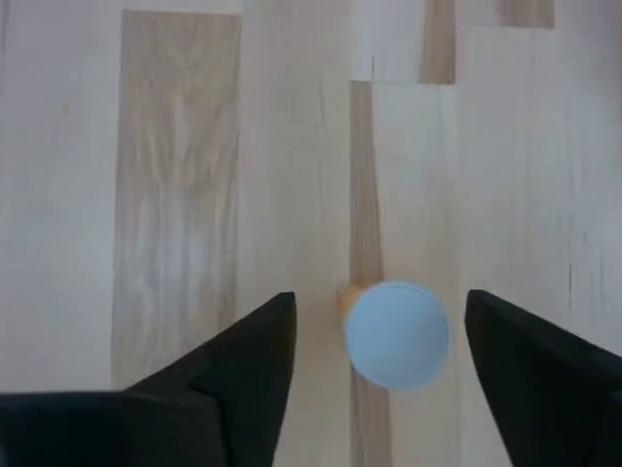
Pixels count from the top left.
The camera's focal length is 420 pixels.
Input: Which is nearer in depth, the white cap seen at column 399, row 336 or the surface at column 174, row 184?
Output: Going with the white cap seen at column 399, row 336.
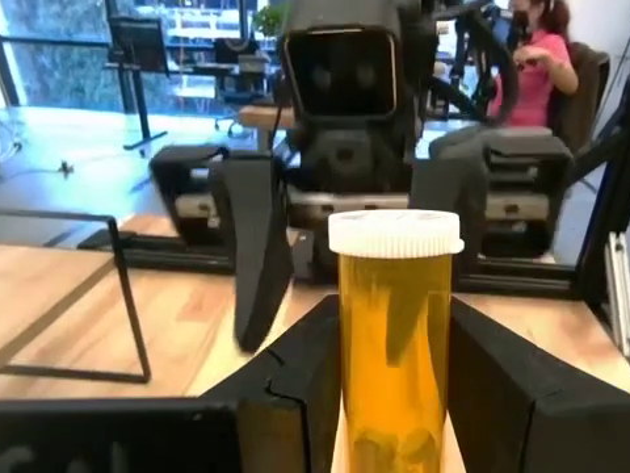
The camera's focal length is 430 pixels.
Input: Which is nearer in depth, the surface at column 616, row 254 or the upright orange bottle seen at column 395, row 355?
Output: Going with the upright orange bottle seen at column 395, row 355.
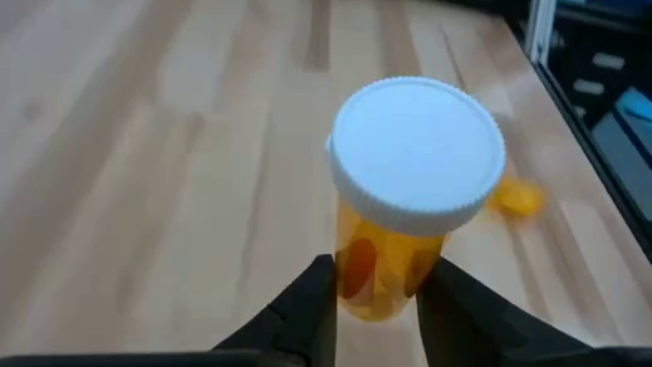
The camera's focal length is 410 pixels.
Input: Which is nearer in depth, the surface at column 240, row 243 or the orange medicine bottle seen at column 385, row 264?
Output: Going with the orange medicine bottle seen at column 385, row 264.
